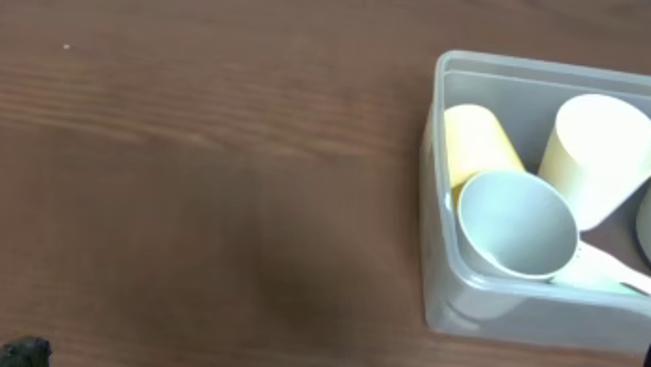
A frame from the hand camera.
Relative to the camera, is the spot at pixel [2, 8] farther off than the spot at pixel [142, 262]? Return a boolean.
True
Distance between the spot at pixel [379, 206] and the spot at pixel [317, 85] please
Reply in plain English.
It comes to 128 mm.
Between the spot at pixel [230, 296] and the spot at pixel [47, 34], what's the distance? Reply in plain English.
Straight line: 290 mm.
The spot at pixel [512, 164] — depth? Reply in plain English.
Somewhere near 407 mm.
